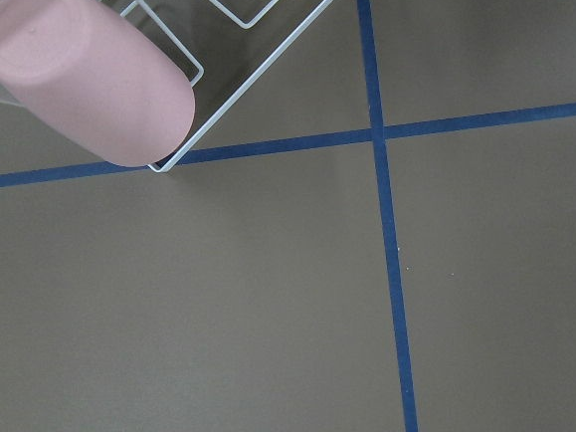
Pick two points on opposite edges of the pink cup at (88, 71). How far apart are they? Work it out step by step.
Real size ≈ 6.8 cm
Edges: (55, 130), (121, 16)
Size in pixels = √((121 − 55)² + (130 − 16)²) = 132 px
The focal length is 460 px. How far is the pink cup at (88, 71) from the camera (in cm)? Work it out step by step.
Distance from the camera = focal length × real size / size in pixels = 460 × 6.8 / 132 = 23.7 cm
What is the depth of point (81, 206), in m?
0.370
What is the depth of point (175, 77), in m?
0.278
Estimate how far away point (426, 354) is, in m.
0.364
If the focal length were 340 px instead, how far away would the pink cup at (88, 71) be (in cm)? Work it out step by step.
Distance from the camera = focal length × real size / size in pixels = 340 × 6.8 / 132 = 17.5 cm
